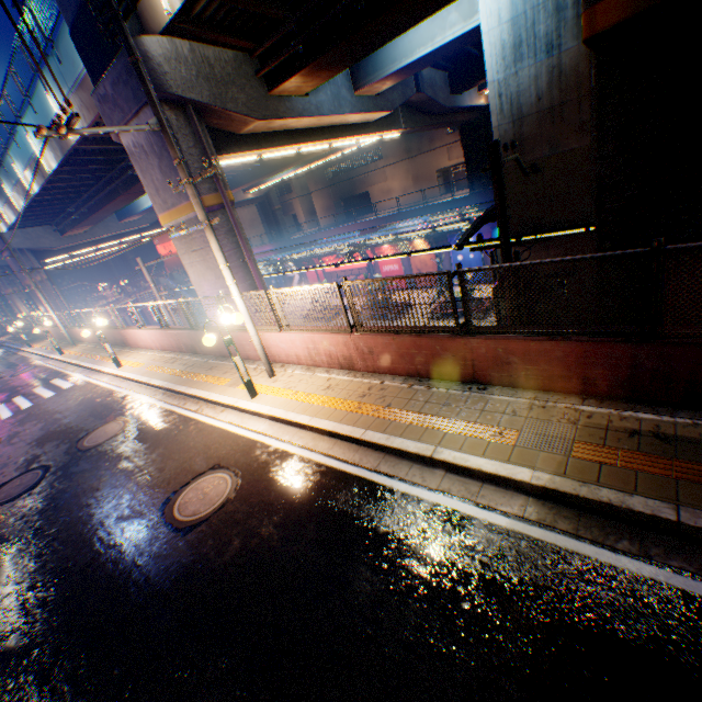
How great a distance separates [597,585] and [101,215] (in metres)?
35.6

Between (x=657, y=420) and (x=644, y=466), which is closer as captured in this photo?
(x=644, y=466)

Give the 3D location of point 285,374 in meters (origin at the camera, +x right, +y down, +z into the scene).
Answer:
(-1.78, 0.64, 9.58)

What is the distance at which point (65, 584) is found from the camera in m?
5.42

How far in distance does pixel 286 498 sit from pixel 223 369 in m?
6.72

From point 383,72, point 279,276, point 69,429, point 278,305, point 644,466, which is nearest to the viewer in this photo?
point 644,466

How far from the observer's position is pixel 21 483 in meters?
8.79

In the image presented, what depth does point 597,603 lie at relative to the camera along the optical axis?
3.32 metres

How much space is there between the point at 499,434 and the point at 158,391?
10.9 meters

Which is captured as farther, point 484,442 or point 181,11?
point 181,11

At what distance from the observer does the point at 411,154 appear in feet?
157

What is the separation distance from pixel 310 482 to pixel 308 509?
0.57 meters

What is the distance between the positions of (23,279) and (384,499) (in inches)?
1686

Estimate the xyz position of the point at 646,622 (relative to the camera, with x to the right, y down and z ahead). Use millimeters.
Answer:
(2610, 2397, 3100)

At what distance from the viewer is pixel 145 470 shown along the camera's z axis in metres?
7.69

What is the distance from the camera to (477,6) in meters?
12.4

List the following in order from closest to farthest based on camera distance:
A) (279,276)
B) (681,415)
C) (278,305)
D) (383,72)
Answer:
(681,415)
(278,305)
(383,72)
(279,276)

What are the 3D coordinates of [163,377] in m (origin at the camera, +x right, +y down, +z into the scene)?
(-6.56, 0.94, 12.30)

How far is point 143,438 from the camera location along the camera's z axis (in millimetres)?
9086

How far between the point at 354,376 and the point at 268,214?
169 ft

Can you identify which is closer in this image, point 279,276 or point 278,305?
point 278,305

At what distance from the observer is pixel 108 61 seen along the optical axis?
1076cm

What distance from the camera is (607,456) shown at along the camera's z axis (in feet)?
14.6
